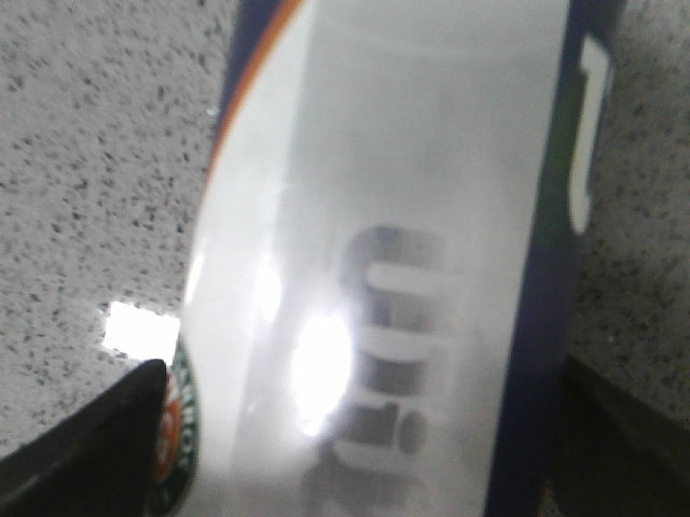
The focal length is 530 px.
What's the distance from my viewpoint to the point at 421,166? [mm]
75
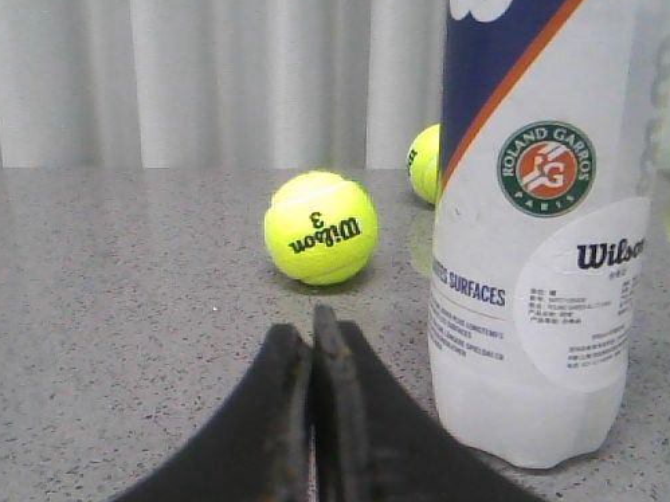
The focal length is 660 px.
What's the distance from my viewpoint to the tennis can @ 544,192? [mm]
209
